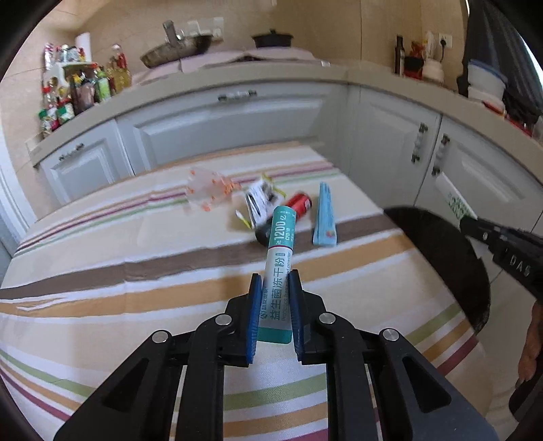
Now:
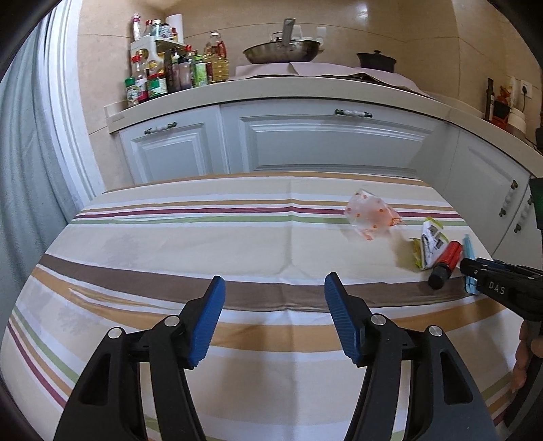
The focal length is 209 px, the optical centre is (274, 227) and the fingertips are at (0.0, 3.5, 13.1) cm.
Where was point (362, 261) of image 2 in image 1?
[194, 232]
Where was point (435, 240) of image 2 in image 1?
[266, 196]
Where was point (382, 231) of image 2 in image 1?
[221, 200]
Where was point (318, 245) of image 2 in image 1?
[160, 226]
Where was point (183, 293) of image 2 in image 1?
[73, 284]
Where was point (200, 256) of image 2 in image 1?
[83, 255]
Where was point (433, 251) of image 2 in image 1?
[266, 208]
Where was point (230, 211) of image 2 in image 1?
[108, 214]
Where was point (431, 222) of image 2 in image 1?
[265, 180]
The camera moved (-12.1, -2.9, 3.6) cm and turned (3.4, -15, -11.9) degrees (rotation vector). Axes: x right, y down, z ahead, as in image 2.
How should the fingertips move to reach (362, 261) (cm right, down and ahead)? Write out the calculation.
In image 1: (194, 232)
Lens distortion: too large to triangulate
Depth ~ 19.5 cm
Right of the camera ~ 9.0 cm
Down from the camera ~ 3.4 cm
From the fingertips = (right, down, depth) - fingertips = (9.0, 3.4, 19.5) - (0.0, 3.5, 13.1) = (9.0, -0.1, 6.4) cm
Between the fingers? no
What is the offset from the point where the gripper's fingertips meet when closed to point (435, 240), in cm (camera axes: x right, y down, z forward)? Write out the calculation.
In image 1: (266, 196)
Lens distortion: too large to triangulate
Depth ~ 17.7 cm
Right of the camera ~ 17.6 cm
Down from the camera ~ 1.3 cm
From the fingertips = (right, down, depth) - fingertips = (17.6, 1.3, 17.7) - (0.0, 3.5, 13.1) = (17.6, -2.2, 4.6) cm
Between the fingers? no
